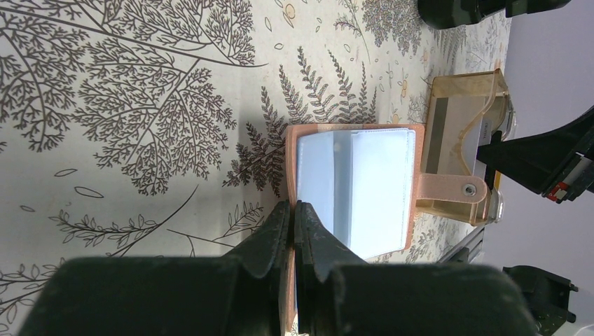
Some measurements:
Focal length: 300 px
distance from camera to the open card holder at (354, 189)? Answer: 7.9 inches, roughly.
Checking alignment with the open card holder at (354, 189): does the arm go left or right? Answer: Right for the open card holder at (354, 189).
